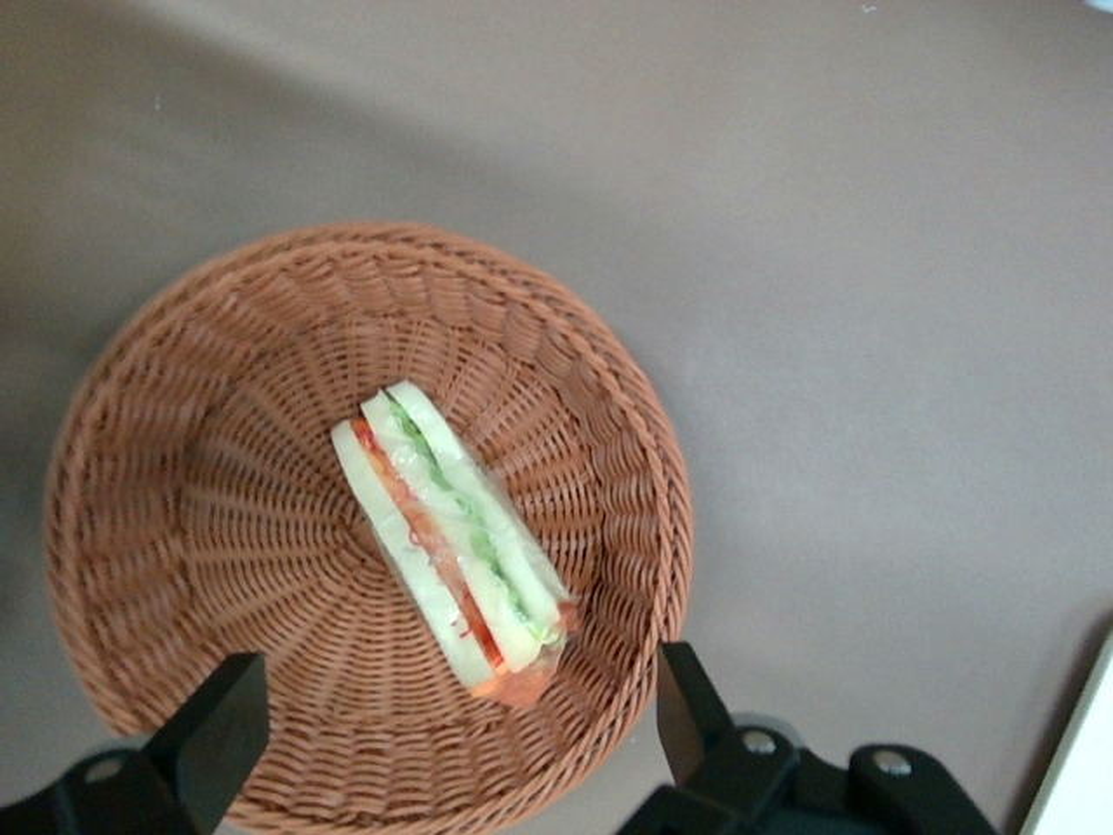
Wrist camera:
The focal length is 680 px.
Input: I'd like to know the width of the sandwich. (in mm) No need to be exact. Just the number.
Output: 52
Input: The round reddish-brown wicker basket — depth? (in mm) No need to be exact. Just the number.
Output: 342
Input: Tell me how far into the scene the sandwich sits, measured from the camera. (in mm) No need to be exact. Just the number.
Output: 252
